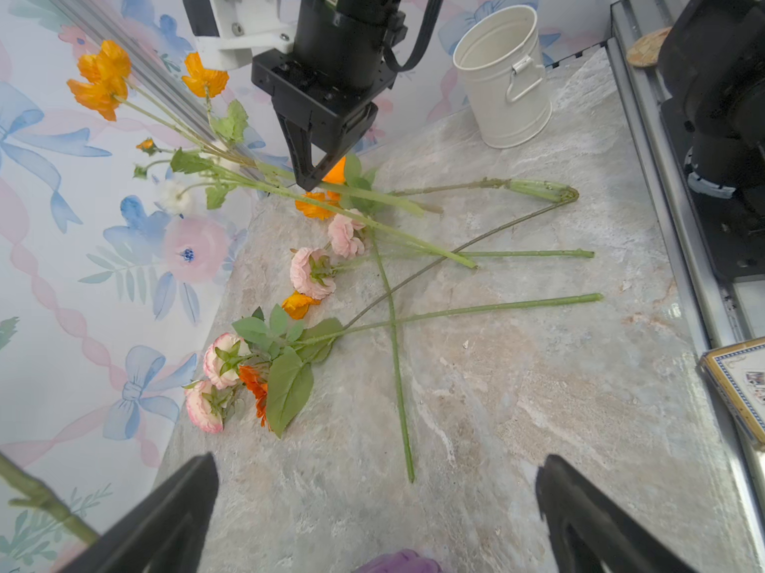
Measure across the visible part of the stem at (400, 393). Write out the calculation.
Real size ≈ 27.4 cm
Endpoints: (379, 252), (414, 479)
Size in pixels = √((414 − 379)² + (479 − 252)²) = 230 px
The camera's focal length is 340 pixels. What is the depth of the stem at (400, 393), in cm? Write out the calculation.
Distance = focal length × real size ÷ size in pixels = 340 × 27.4 ÷ 230 = 40.5 cm
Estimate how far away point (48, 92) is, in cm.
53.4
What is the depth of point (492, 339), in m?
0.349
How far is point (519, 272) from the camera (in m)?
0.365
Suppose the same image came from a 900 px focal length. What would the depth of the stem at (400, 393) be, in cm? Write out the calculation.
Distance = focal length × real size ÷ size in pixels = 900 × 27.4 ÷ 230 = 107.2 cm
